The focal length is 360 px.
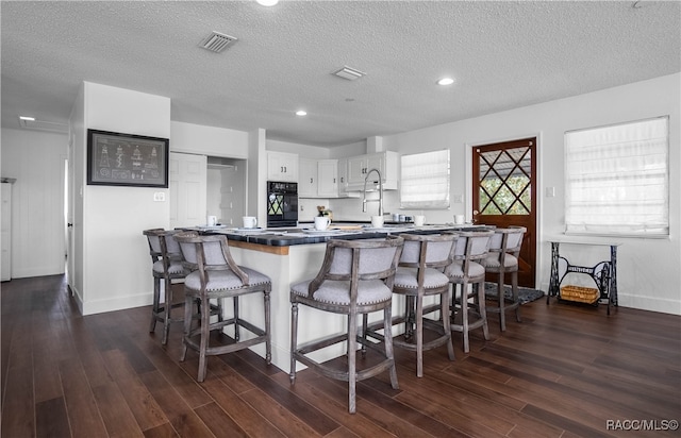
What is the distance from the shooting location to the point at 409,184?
20.2ft

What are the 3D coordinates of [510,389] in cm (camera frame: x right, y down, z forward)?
(97, 98, 205)

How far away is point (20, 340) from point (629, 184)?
5.96 metres

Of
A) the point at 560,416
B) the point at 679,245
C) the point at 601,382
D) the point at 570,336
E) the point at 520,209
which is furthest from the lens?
the point at 520,209

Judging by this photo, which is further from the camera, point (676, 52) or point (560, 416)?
point (676, 52)

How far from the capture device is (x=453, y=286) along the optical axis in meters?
3.22

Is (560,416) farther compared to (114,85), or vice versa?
(114,85)

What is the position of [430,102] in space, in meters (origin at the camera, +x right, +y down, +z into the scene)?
(1.13, -1.46, 4.48)

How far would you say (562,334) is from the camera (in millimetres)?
3000

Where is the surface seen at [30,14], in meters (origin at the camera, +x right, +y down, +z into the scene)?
(-2.11, -1.39, 2.44)

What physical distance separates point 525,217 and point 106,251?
201 inches

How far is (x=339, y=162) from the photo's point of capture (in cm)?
711

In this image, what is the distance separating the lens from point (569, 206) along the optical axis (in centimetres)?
437

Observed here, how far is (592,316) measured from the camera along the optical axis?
3.55 meters

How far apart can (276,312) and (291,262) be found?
365 millimetres

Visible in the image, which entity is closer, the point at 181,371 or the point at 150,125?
the point at 181,371

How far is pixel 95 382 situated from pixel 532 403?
2.51 meters

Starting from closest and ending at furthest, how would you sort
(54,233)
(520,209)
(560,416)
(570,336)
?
(560,416) < (570,336) < (520,209) < (54,233)

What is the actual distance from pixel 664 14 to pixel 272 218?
524 cm

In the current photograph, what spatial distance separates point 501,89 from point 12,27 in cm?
443

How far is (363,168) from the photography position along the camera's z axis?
21.5 feet

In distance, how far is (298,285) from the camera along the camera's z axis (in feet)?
7.04

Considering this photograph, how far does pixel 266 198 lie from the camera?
20.0 ft
